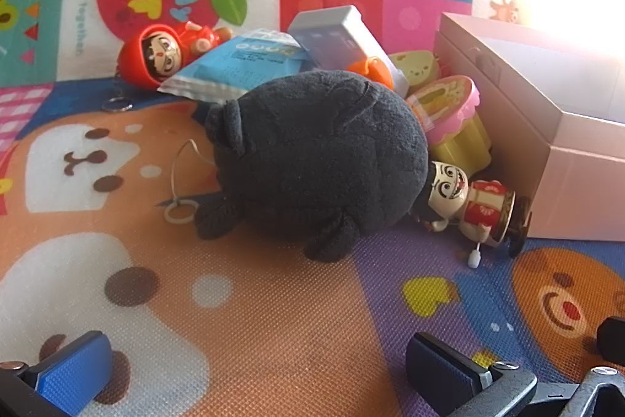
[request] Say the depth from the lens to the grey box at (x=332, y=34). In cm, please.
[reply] About 24.5 centimetres.
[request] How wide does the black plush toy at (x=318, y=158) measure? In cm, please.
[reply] About 8.2 centimetres across.
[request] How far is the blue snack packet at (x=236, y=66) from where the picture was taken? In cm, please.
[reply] Approximately 27.2 centimetres.
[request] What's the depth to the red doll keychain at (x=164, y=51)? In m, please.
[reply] I'd say 0.314 metres.
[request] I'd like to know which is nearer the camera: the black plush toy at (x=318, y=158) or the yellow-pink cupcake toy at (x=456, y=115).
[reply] The black plush toy is closer.
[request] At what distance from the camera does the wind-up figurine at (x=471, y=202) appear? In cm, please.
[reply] It's 19.1 centimetres away.
